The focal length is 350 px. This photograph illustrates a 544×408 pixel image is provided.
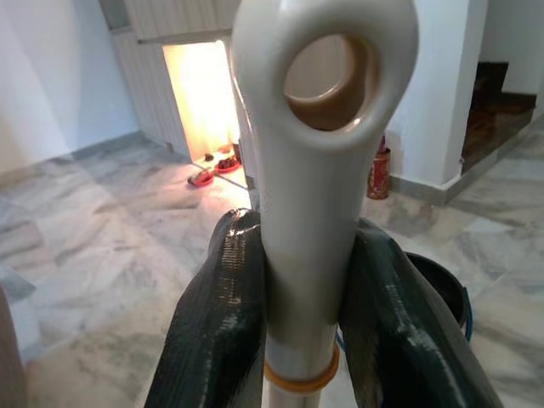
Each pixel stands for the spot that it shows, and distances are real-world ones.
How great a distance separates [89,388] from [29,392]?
162 mm

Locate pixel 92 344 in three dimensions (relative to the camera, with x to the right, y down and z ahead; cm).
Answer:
(-53.7, 41.6, 100.6)

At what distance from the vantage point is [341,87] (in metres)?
0.06

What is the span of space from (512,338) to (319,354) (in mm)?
1047

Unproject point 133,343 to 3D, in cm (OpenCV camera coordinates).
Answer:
(-40.9, 40.7, 99.2)

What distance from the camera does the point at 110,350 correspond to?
0.98 meters

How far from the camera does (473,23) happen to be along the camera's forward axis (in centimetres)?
111.2

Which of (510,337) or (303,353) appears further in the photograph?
(510,337)

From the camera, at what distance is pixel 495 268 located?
1087mm

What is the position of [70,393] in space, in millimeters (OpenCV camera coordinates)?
(-527, 490, 886)

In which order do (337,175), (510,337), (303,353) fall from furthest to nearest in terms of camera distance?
(510,337)
(303,353)
(337,175)

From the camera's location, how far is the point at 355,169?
6.2 centimetres

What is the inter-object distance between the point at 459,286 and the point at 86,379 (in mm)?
964

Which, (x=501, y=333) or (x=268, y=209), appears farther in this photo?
(x=501, y=333)

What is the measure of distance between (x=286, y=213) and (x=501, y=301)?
1.14 meters

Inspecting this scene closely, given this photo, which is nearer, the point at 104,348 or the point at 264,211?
the point at 264,211

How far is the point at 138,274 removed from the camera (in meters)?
1.27

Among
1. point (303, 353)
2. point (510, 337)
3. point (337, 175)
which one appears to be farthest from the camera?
point (510, 337)

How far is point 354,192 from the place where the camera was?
0.07 m

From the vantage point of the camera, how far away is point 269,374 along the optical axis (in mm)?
97

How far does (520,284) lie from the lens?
1018mm

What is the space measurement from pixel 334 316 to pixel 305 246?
0.079ft

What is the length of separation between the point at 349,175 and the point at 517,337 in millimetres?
1090
